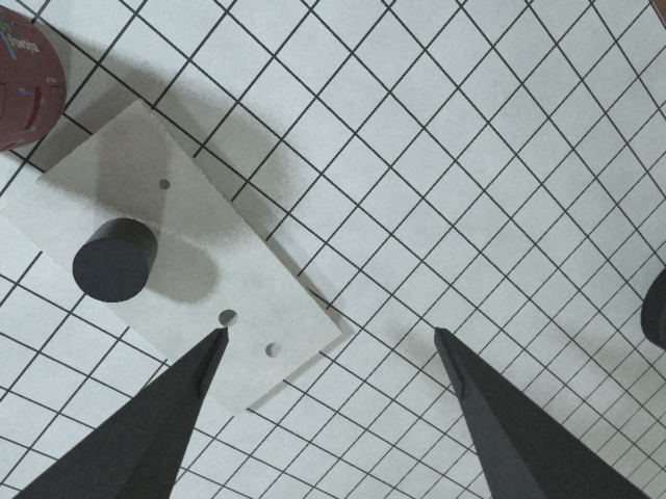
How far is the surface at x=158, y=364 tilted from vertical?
90 deg

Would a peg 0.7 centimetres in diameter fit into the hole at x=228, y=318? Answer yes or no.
yes

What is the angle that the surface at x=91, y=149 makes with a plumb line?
90 deg

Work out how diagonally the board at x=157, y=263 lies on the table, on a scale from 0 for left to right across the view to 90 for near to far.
54 deg

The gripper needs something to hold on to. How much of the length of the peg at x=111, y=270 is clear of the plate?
3.5 centimetres

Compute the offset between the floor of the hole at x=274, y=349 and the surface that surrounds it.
0.4 centimetres

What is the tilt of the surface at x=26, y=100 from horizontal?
90 deg

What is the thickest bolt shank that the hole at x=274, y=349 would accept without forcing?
1.1 centimetres

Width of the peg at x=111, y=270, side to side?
3.3 centimetres

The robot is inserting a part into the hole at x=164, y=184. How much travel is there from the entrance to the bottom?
0.4 centimetres

